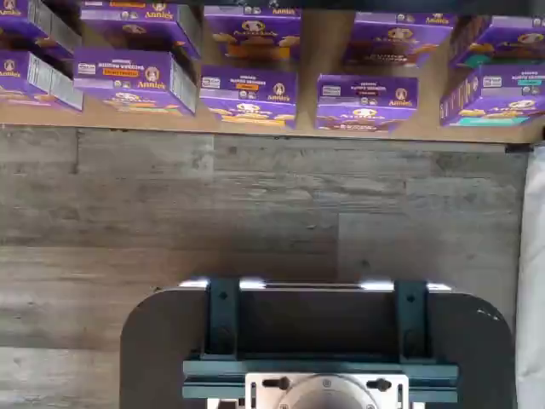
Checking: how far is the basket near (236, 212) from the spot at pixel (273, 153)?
no basket in this image
Measure the straight-line distance from the spot at pixel (83, 114) to the spot at pixel (44, 216).
24 cm
depth of the spot at pixel (415, 269)
102 cm
Give a pixel on any purple boxes, and its distance along the optical axis in centimeters.
(247, 95), 74 cm
